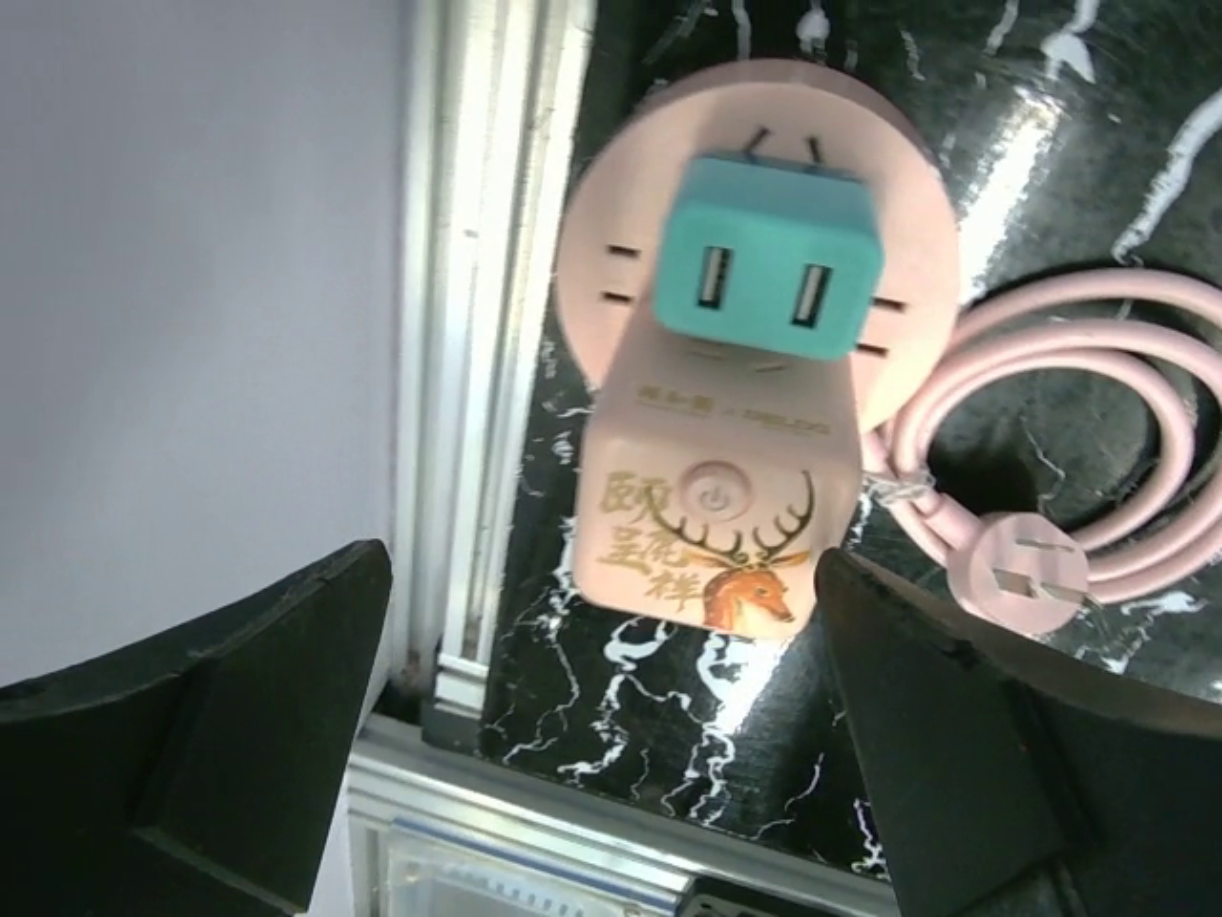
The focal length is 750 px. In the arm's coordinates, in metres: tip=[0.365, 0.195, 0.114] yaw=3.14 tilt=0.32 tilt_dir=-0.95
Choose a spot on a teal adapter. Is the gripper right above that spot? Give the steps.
Teal adapter: at (770, 258)
Where the gripper would land: (616, 523)
Gap right in the picture ≈ 0.025 m
Gap up in the picture ≈ 0.055 m
Picture right, in the arm's axes = (cos(yaw), sin(yaw)) = (cos(3.14), sin(3.14)) = (-1.000, 0.002)
Picture up, in the arm's axes = (-sin(yaw), cos(yaw)) = (-0.002, -1.000)
Move = gap right · picture right + gap up · picture up = 0.025 · (-1.000, 0.002) + 0.055 · (-0.002, -1.000) = (-0.025, -0.055) m
New position = tip + move = (0.365, 0.195) + (-0.025, -0.055) = (0.340, 0.140) m
Distance to move = √((-0.025)² + (-0.055)²) = 0.060 m
Lined up (within 0.02 m)? 0.060 ≥ 0.02, so no
